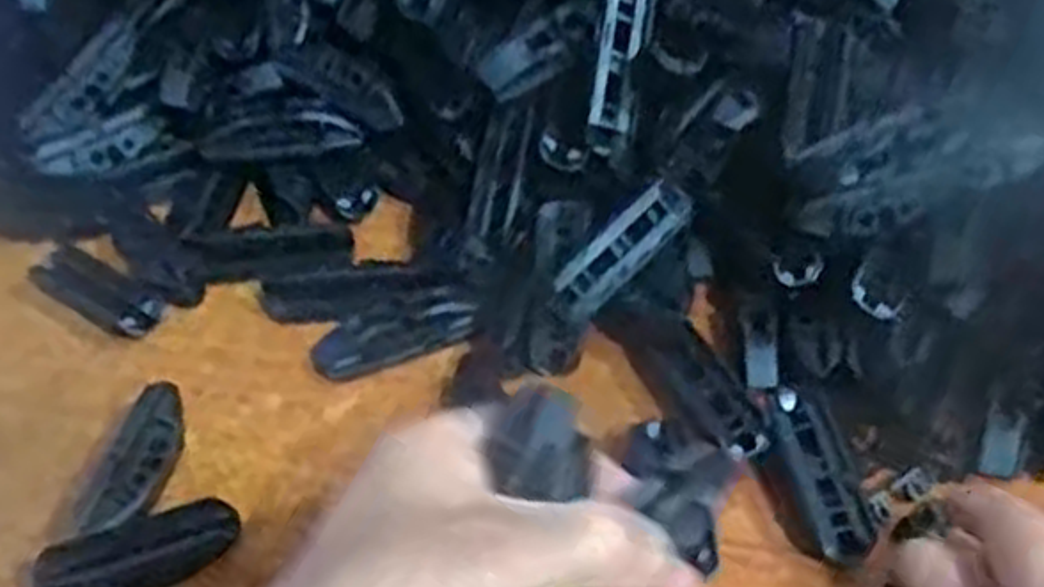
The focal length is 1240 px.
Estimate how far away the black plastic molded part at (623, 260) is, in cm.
48.8
